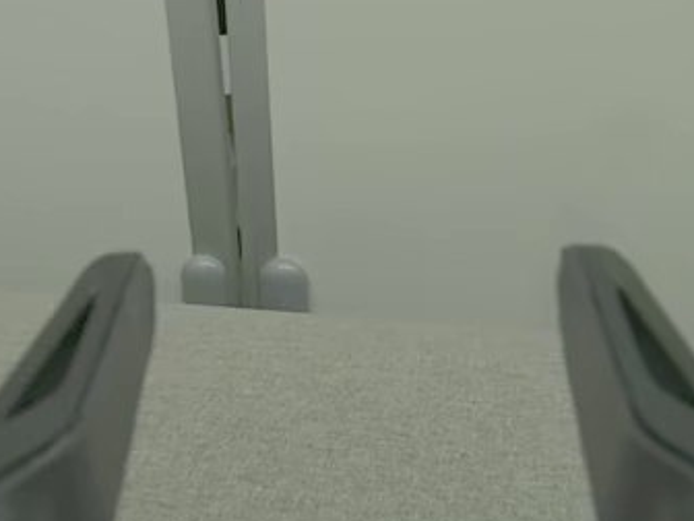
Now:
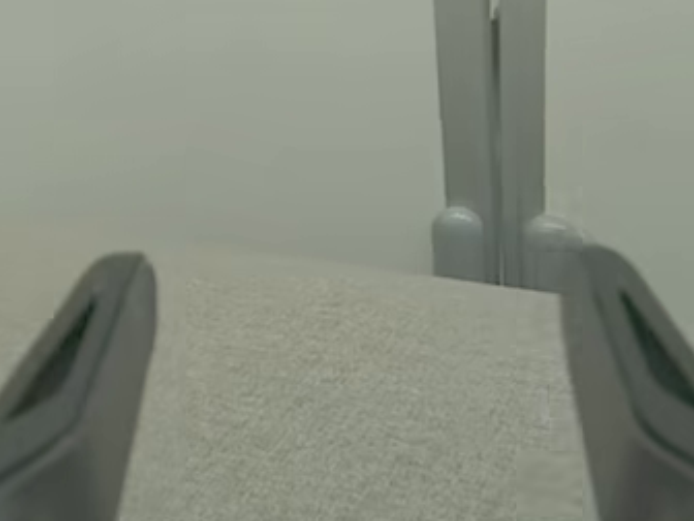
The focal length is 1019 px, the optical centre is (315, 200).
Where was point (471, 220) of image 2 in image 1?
[216, 266]
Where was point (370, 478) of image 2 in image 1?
hidden
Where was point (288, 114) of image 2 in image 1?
[44, 176]
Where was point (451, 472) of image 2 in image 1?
[174, 428]
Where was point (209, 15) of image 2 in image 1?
out of view
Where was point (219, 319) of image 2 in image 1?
out of view
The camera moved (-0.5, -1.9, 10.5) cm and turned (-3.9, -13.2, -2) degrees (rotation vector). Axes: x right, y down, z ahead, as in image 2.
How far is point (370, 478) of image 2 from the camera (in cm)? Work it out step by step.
Match in image 1: hidden, so can't triangulate
Depth by eye ≈ 29.7 cm
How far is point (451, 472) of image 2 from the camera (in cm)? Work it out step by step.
Match in image 1: (174, 428)
Lens distortion: small
With the camera's turn undone = (174, 428) rotated by (3.9, 13.2, 2) degrees = (404, 354)
Shift in y = 354 - 472 = -118 px
Pixels from centre = 354 - 200 = 154 px
Depth = (focal length × move down - pixels from centre × move ahead) / shift = (1019 × (-1.9) - 154 × 10.5) / (-118) = (-1936.1 - 1617) / (-118) = -3553.1 / (-118) = 30.1 cm
